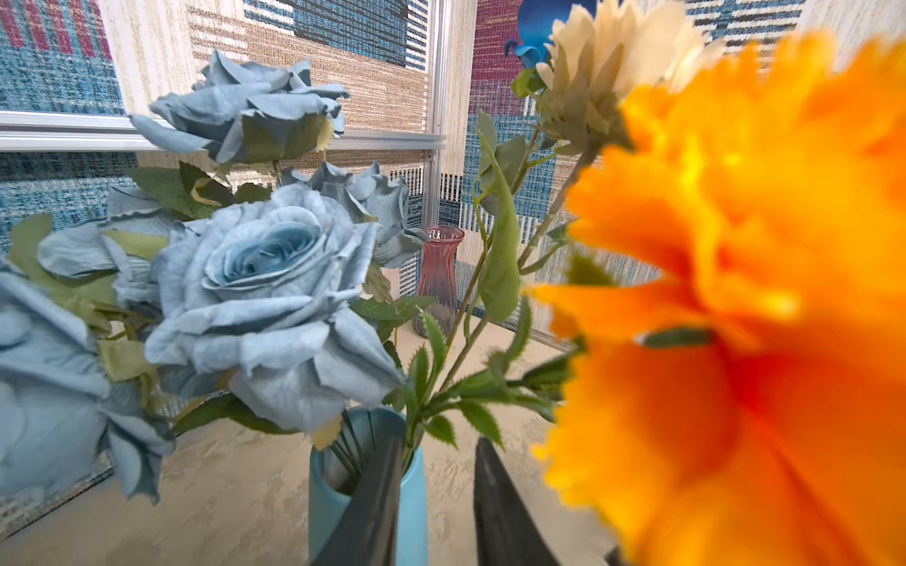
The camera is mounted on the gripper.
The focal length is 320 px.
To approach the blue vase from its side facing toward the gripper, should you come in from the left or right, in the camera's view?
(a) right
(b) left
a
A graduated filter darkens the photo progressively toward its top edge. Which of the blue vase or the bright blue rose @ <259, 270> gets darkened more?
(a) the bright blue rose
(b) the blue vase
a
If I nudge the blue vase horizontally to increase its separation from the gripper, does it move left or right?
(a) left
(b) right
a
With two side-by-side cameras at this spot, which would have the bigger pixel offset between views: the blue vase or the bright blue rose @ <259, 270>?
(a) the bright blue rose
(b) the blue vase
a
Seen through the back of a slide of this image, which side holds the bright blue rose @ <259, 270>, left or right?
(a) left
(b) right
b
